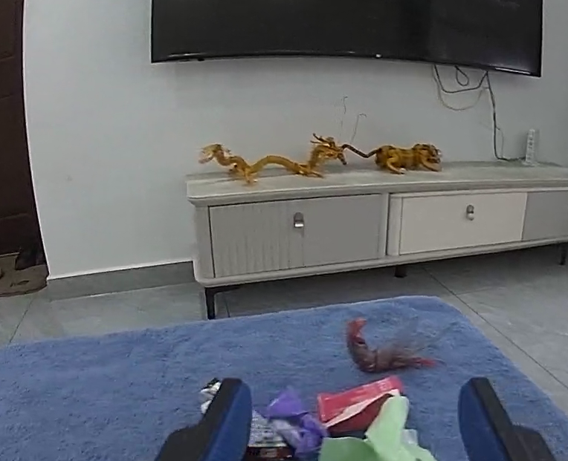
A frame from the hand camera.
What's the length of the vector from the green paper at 378,454 to the red packet at 359,406?
~0.05 meters

Depth reading at the green paper at 378,454?
~0.27 meters

Can you estimate how far the surface at 131,326 is from the red feathery scrap at 381,350?
~1.20 meters

distance the purple wrapper at 292,421 and the surface at 253,97
~1.38 meters

Camera-to-purple wrapper at 292,421 range?
~0.32 meters

Distance, the surface at 231,135 to the surface at 567,145?
~1.58 meters

Which is the closer of the two, the red packet at 359,406 or the surface at 420,254?
The red packet at 359,406

From the camera, how far is the red feathery scrap at 381,350?
~0.40 meters

